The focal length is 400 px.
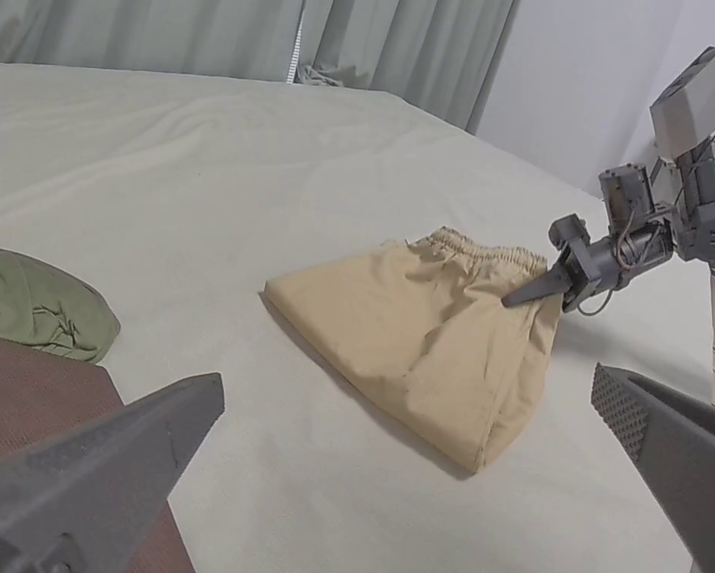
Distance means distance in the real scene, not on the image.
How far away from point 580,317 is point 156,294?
539mm

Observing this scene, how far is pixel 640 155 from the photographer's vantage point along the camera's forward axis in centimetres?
194.6

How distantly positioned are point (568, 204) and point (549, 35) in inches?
57.98

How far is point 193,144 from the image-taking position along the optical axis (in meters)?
0.652

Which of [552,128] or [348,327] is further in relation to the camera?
[552,128]

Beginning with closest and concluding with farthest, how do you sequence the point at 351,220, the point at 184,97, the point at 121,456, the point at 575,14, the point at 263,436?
the point at 121,456 → the point at 263,436 → the point at 351,220 → the point at 184,97 → the point at 575,14

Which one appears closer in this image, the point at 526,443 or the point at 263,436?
the point at 263,436

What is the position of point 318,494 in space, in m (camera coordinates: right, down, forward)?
(-0.028, 0.147, 0.275)

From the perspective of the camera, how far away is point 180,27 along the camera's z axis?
38.82 inches

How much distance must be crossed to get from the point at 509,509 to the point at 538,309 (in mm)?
206

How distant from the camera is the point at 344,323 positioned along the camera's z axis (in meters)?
0.386

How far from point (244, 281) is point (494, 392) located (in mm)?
272

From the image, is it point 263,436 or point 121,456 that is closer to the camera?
point 121,456

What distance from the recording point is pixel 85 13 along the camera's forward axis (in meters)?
0.794

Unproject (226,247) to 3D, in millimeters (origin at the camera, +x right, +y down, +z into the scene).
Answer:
(-154, -41, 459)

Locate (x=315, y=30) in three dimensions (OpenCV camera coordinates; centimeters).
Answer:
(-17.6, -93.2, 126.9)

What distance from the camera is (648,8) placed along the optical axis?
4.459 ft

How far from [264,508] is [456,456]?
14.8cm

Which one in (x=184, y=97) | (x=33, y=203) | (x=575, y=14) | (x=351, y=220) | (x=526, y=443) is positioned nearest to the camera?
(x=526, y=443)

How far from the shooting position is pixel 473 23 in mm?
1646

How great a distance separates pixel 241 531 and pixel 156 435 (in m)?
0.208

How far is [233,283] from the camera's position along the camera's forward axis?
1.366 feet

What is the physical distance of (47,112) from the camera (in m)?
0.581
